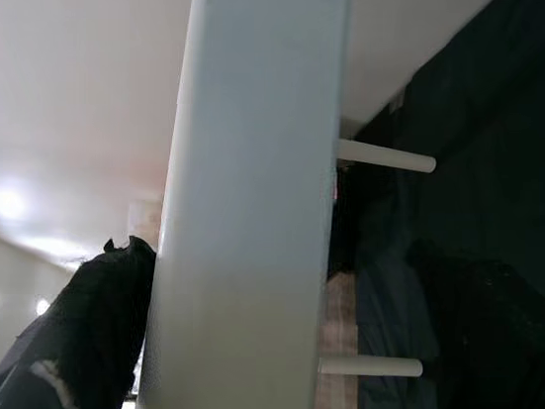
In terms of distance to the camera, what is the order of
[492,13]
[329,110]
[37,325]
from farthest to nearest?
[492,13] → [329,110] → [37,325]

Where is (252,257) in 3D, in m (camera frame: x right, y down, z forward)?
(-0.004, 0.010, 0.077)

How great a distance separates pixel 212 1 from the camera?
0.277 ft

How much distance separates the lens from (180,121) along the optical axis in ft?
0.26

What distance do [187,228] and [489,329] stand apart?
5.7 centimetres

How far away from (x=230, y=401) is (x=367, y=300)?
31.44 inches

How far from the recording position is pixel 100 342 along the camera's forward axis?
67 millimetres

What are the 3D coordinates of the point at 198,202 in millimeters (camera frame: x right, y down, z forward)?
(-14, 0, 78)

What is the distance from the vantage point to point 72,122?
2.623 feet

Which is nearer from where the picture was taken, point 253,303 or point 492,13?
point 253,303

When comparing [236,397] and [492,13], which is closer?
[236,397]

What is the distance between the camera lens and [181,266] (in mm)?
76

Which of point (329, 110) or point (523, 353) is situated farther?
point (329, 110)

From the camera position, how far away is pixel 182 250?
7.6cm

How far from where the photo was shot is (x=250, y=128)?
8.1 centimetres

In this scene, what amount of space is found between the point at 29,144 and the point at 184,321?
0.96 meters

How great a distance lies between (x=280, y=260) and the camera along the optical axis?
3.04 inches

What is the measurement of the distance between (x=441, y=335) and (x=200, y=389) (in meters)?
0.05

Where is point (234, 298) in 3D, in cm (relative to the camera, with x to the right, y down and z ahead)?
(-0.7, 1.8, 7.6)

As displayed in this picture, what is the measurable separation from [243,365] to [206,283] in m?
0.02

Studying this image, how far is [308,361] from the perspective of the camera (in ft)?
0.25

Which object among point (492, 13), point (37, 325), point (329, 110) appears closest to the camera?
point (37, 325)
